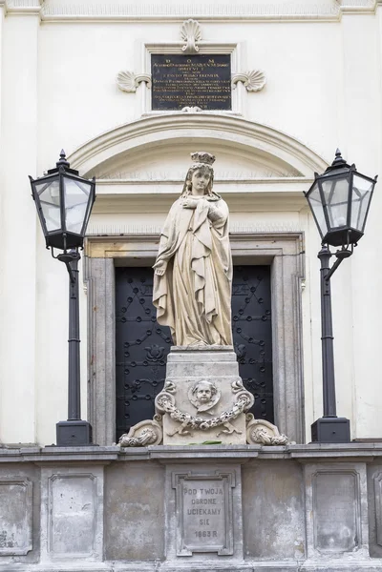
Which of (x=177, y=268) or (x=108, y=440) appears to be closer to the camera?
(x=177, y=268)

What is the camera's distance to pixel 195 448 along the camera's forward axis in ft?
37.8

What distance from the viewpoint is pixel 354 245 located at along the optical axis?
498 inches

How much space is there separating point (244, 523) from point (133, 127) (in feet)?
18.0

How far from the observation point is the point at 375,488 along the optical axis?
38.1 feet

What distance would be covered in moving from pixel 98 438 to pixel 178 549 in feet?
11.6

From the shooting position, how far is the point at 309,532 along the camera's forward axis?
11.5m

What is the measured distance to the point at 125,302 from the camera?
15625mm

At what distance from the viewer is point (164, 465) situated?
11.5m

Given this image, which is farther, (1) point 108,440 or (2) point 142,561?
(1) point 108,440

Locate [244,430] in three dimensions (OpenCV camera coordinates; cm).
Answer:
(46, 125, 1184)

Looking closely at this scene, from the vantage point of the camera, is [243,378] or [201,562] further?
[243,378]

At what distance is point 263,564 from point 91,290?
4796mm

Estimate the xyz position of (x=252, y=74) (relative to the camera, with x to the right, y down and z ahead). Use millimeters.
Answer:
(698, -2398, 15594)

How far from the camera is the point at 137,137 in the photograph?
15391 millimetres

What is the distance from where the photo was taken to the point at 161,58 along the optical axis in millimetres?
15750

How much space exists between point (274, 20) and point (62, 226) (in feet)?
16.5

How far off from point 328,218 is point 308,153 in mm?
3127

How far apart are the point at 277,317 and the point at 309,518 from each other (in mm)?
4072

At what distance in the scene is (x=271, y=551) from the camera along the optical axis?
11.5m

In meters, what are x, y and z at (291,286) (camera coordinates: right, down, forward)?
(1.12, 0.01, 15.30)
